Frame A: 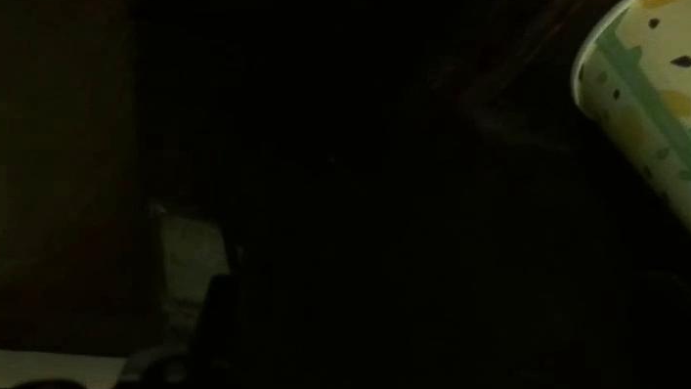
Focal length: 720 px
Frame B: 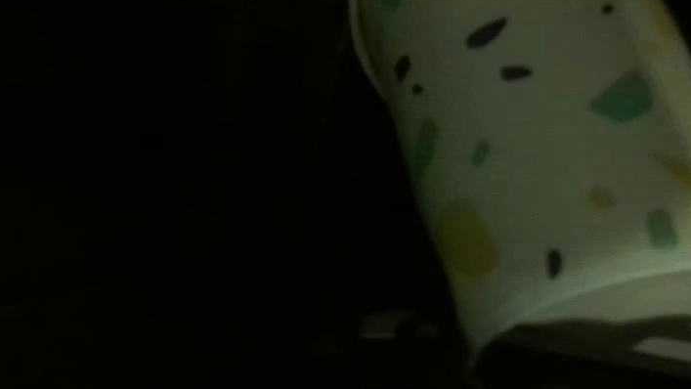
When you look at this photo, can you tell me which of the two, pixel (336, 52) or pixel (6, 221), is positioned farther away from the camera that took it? pixel (336, 52)
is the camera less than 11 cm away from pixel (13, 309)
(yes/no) no
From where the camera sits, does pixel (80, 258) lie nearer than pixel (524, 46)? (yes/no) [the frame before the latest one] no
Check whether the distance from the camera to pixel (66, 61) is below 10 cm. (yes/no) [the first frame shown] no
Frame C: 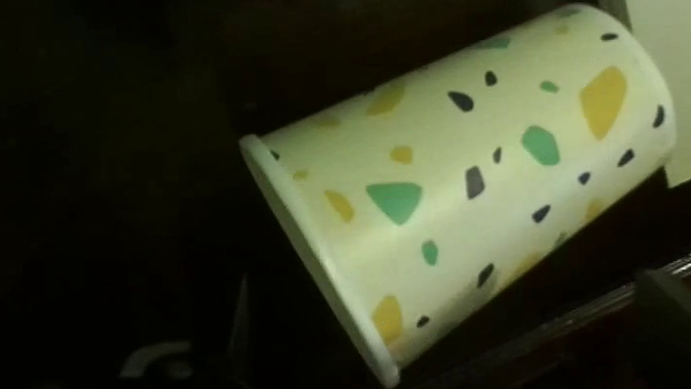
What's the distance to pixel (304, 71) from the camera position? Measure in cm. 23.7
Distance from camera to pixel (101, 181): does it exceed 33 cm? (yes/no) no
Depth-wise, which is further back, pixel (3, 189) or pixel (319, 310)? pixel (319, 310)
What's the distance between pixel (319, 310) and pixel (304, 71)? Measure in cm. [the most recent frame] 10.2
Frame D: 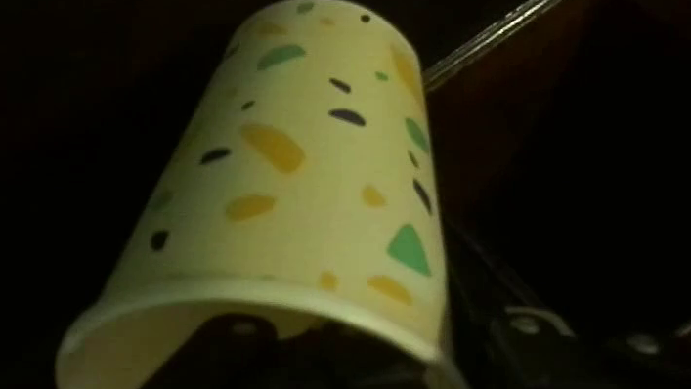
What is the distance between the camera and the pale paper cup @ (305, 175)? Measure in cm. 14.5
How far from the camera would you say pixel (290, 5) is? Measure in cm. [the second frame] 19.7
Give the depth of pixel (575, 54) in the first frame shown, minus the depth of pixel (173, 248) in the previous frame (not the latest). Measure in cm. 7.1
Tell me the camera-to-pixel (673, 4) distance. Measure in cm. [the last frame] 35.7
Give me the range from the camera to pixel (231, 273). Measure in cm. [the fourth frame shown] 12.2
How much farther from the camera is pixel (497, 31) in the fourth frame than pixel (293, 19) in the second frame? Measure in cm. 10.1
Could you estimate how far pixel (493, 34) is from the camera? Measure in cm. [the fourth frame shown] 30.1
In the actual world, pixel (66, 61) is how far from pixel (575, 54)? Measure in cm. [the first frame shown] 21.7
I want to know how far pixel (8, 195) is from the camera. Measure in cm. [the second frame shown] 18.2
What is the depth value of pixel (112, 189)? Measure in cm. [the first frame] 33.8
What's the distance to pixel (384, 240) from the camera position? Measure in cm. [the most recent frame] 13.8
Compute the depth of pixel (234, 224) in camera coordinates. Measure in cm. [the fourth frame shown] 13.3
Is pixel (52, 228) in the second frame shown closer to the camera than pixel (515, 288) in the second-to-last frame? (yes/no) yes
